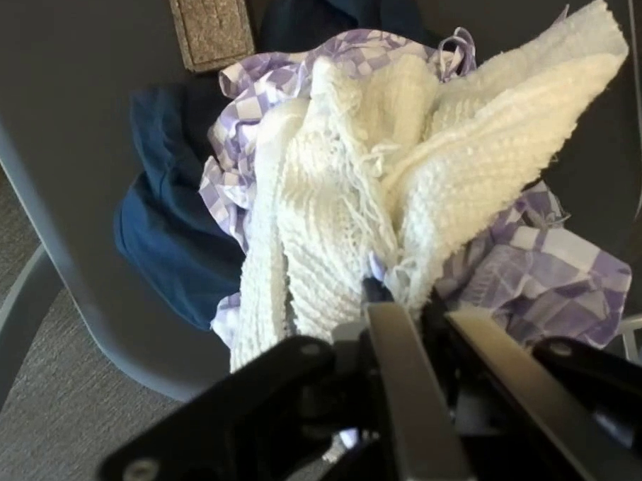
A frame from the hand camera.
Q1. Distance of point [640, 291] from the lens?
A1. About 50.3 in.

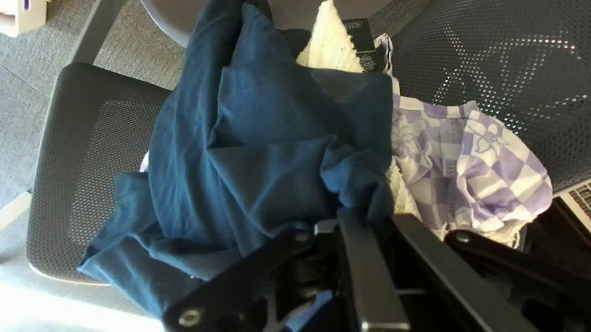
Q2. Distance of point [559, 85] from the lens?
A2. About 7.8 in.

